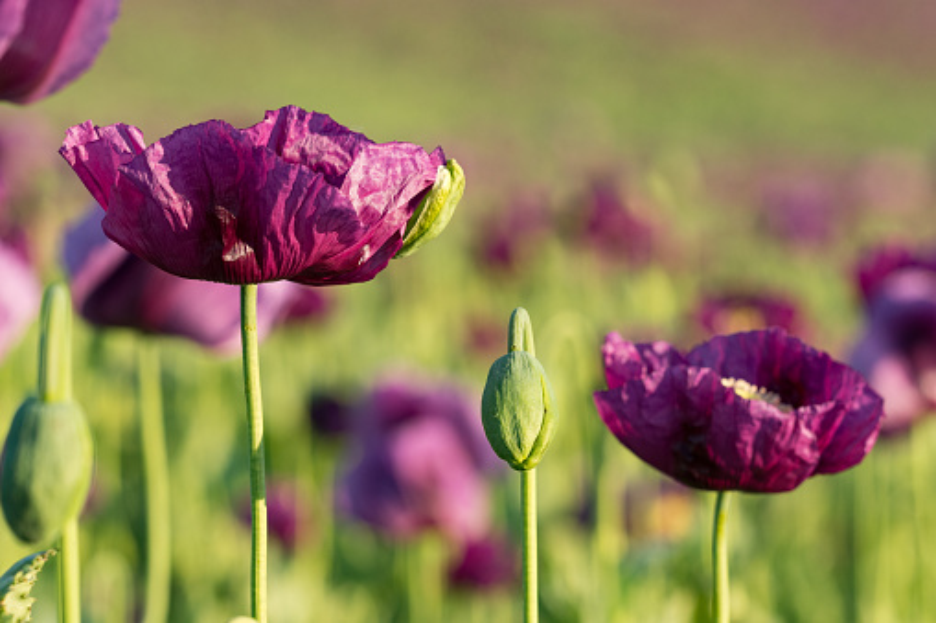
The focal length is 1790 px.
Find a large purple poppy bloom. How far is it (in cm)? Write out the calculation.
Location: (256, 195)
Endpoints: (79, 177), (418, 203)
Span in the image = sqrt((418 - 79)**2 + (203 - 177)**2) = 340 px
Physical span ~ 8.1 cm
Distance = focal length * physical span / span in the image = 1790 * 8.1 / 340 = 42.6 cm
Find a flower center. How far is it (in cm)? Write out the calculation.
Location: (756, 394)
Endpoints: (721, 379), (791, 408)
Span in the image = sqrt((791 - 721)**2 + (408 - 379)**2) = 76 px
Physical span ~ 2.3 cm
Distance = focal length * physical span / span in the image = 1790 * 2.3 / 76 = 54.2 cm
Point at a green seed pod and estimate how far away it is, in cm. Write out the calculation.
Location: (519, 410)
Endpoints: (515, 351), (521, 469)
Span in the image = sqrt((521 - 515)**2 + (469 - 351)**2) = 118 px
Physical span ~ 2.9 cm
Distance = focal length * physical span / span in the image = 1790 * 2.9 / 118 = 44.0 cm
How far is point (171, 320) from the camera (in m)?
0.72
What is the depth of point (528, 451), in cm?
43.3
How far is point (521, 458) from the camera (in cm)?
43.3
